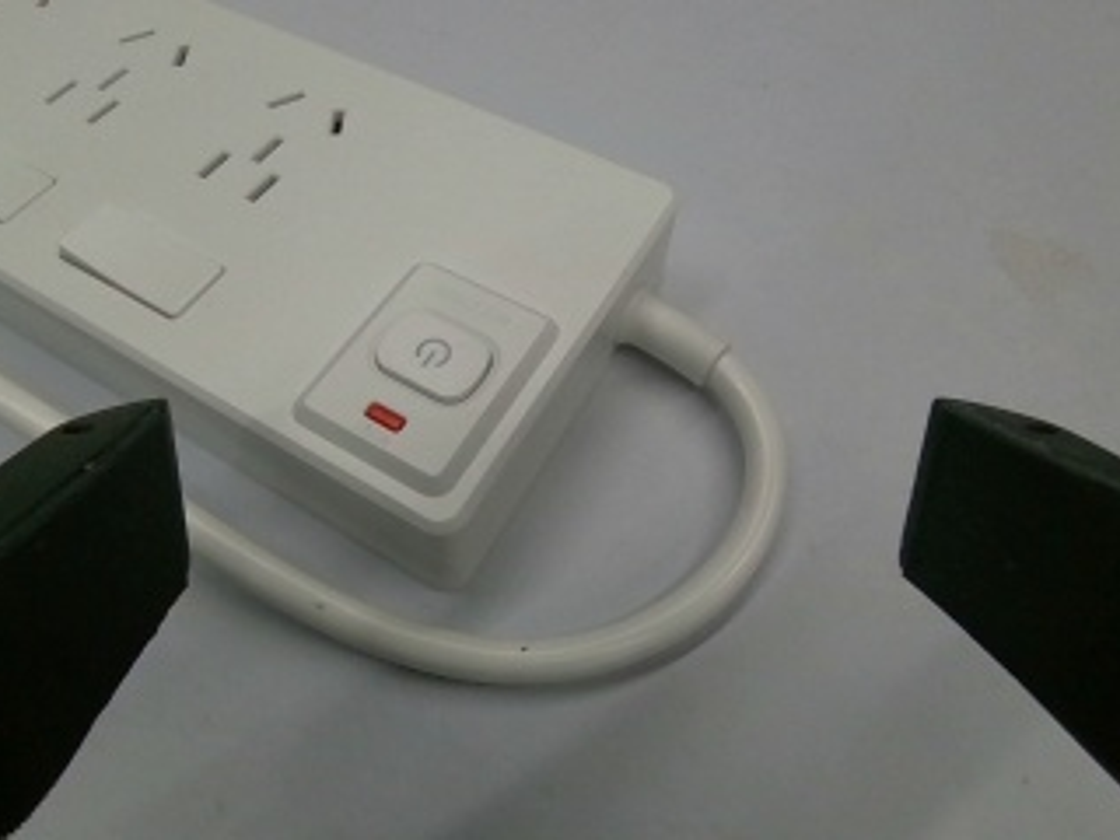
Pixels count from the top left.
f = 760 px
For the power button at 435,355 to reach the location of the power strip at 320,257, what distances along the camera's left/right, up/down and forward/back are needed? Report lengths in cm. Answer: Left: 2.2 centimeters, then up: 1.9 centimeters, then forward: 1.4 centimeters
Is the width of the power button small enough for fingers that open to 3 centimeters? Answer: Yes
